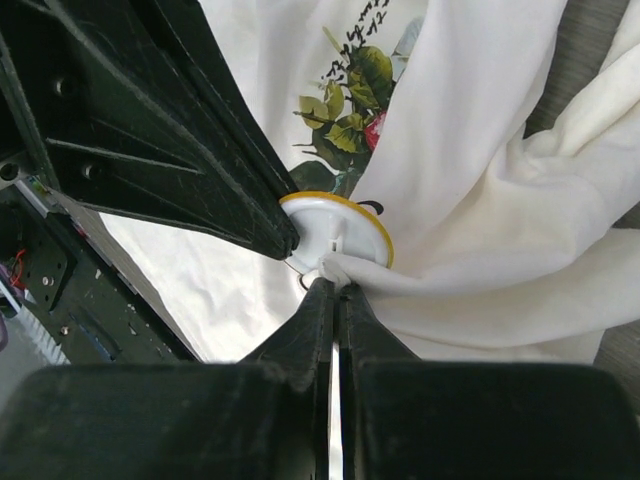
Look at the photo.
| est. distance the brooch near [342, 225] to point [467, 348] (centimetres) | 7.7 |
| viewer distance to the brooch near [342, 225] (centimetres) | 13.7 |
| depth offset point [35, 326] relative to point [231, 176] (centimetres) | 34.6 |
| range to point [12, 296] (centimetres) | 50.2 |
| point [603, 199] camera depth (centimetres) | 15.2 |
